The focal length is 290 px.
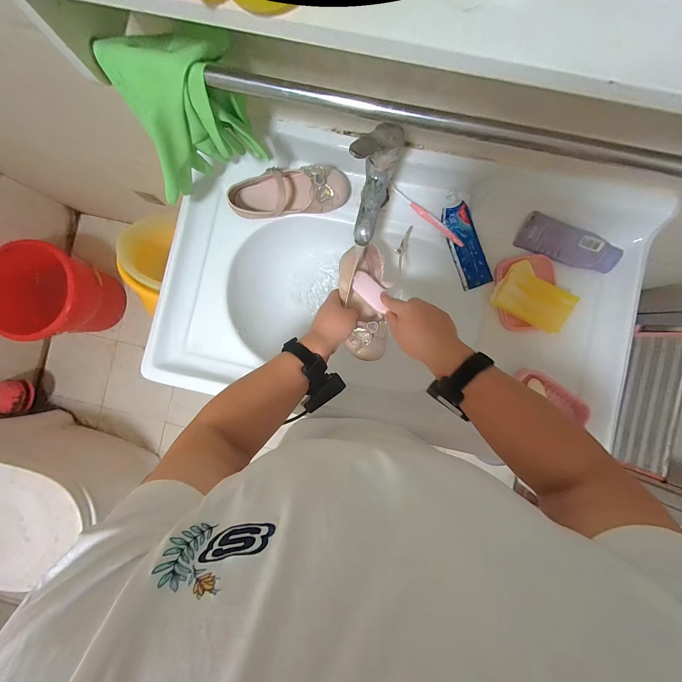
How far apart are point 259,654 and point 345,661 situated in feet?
0.13

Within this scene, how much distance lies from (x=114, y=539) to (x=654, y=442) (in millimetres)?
970

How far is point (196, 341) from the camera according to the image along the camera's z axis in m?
0.55

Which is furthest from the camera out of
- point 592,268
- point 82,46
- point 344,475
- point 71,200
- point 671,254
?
point 71,200

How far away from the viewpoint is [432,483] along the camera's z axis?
0.24 metres

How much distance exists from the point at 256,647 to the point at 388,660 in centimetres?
6.4

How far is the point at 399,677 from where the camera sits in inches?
5.41

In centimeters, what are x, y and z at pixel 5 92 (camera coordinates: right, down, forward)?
(-107.4, -79.6, 94.0)

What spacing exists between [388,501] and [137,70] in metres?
0.49

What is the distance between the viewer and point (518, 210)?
0.51 meters

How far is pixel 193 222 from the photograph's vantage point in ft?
1.71

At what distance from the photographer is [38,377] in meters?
1.26

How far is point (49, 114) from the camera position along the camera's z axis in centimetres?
105.8

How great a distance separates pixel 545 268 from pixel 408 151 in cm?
30.4

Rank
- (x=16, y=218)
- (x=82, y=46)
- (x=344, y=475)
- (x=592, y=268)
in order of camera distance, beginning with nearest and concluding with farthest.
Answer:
(x=344, y=475)
(x=82, y=46)
(x=592, y=268)
(x=16, y=218)

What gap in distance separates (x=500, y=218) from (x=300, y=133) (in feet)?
1.20

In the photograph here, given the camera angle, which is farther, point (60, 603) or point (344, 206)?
point (344, 206)

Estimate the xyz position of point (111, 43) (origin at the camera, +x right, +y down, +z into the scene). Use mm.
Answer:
(-234, -304, 300)

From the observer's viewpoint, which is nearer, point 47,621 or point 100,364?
point 47,621

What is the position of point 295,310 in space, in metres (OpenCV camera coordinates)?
(-0.102, -0.067, 0.652)

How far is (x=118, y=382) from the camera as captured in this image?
1.36 metres

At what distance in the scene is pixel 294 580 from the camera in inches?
6.40

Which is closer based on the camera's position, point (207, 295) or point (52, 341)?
point (207, 295)
